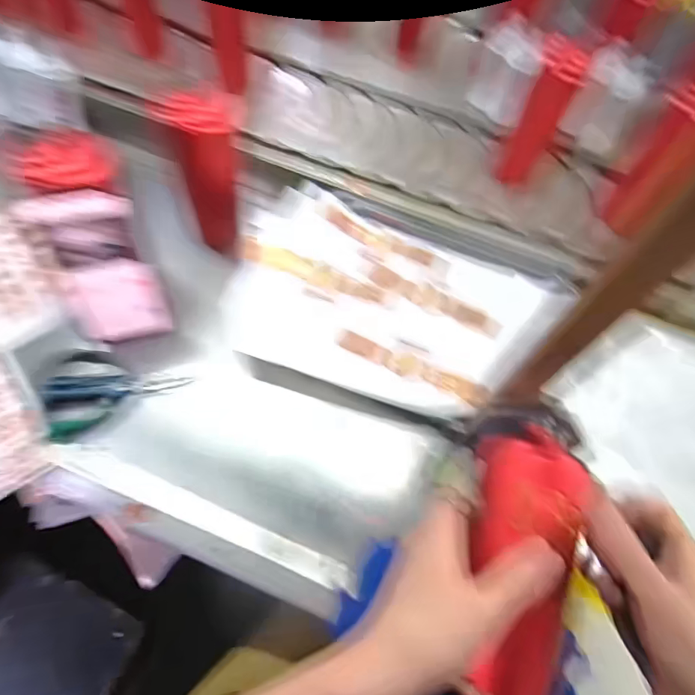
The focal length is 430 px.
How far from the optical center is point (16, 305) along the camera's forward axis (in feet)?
1.554

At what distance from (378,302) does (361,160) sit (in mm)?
270

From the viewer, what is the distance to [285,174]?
55.4cm

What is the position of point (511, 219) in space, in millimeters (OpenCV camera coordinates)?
(223, -174, 584)

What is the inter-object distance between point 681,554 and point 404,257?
0.410m

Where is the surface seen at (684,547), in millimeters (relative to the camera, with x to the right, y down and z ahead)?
(203, 121, 259)

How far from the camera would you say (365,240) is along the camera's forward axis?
568 millimetres

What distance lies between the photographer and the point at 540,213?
58.8cm

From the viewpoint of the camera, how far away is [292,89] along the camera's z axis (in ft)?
2.263

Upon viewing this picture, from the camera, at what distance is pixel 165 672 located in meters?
0.656

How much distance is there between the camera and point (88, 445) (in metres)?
0.412

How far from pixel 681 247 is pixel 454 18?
76.7 cm

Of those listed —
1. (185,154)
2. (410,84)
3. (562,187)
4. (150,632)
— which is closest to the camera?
(185,154)

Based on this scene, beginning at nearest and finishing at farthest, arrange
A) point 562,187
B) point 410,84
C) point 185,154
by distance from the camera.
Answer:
point 185,154 < point 562,187 < point 410,84

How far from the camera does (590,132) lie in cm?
64.7

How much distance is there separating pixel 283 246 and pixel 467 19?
0.569 m

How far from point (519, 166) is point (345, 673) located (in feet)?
2.032

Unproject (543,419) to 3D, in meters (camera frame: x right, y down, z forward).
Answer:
(0.158, 0.058, 0.346)

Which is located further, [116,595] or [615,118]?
[116,595]

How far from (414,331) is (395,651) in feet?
1.120

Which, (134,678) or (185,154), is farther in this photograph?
(134,678)

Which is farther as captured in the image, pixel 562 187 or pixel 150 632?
pixel 150 632

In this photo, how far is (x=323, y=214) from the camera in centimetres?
56.9
